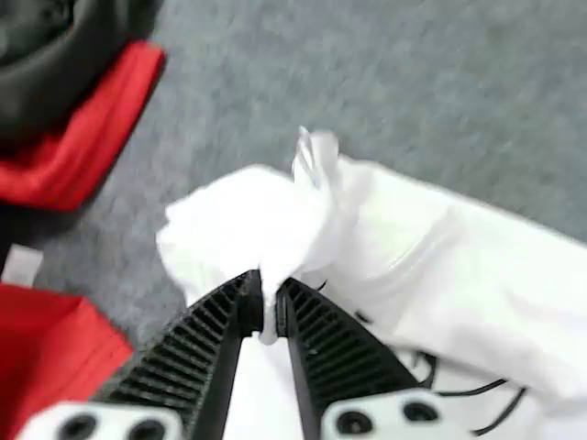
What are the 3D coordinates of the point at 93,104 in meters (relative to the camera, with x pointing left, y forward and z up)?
(0.101, 0.225, 0.060)

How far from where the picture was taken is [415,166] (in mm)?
229

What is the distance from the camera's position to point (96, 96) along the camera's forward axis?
22.6 cm

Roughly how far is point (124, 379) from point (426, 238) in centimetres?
15.6

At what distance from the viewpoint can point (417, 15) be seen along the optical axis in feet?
0.841

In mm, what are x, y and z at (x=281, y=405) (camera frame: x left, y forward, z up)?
(0, 196, -89)

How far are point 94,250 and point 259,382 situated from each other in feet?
0.348

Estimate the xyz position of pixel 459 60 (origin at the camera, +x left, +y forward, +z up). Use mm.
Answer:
(-105, 248, 92)

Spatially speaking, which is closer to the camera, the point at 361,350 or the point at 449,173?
the point at 361,350

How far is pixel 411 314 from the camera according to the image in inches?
7.74

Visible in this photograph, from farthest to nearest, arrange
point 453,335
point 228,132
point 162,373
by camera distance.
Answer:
point 228,132
point 453,335
point 162,373

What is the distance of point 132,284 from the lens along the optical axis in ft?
0.687

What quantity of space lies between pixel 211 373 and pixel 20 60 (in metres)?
0.191

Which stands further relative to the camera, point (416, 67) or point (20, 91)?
point (416, 67)

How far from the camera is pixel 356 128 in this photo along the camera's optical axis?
0.235m

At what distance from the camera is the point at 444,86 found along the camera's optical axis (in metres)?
0.243

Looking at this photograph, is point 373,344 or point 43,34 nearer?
point 373,344

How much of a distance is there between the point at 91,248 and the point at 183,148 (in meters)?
0.072

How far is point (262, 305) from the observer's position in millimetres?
124

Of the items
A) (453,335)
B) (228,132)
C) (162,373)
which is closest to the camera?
(162,373)

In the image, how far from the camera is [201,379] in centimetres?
8.7

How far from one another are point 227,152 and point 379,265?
10.2cm

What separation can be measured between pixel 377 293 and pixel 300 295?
8.8 centimetres
